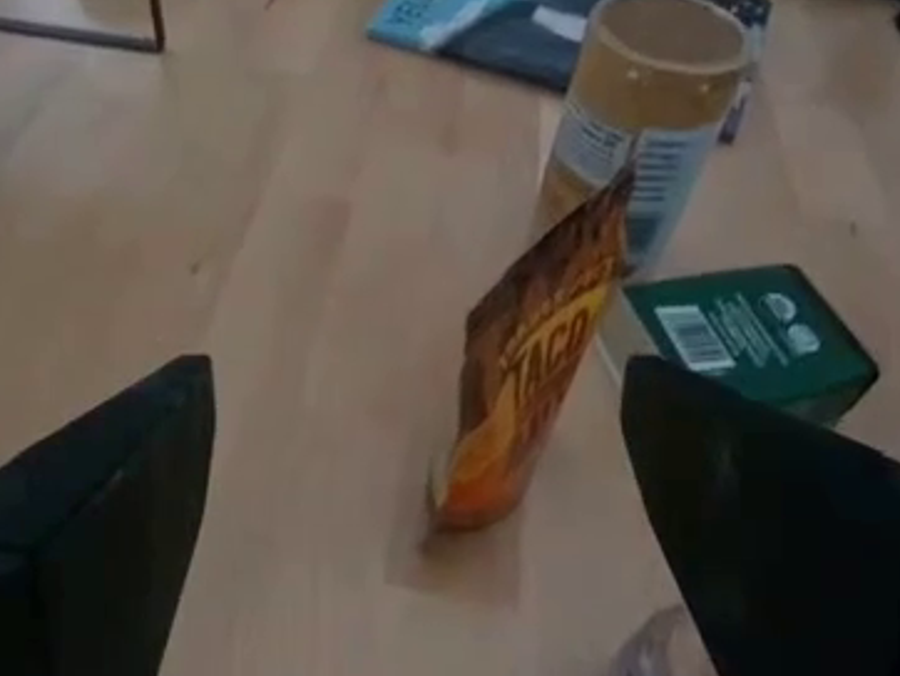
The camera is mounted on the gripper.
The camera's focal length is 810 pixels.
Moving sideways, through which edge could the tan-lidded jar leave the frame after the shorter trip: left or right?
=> right
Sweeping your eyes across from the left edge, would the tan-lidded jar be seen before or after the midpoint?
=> after
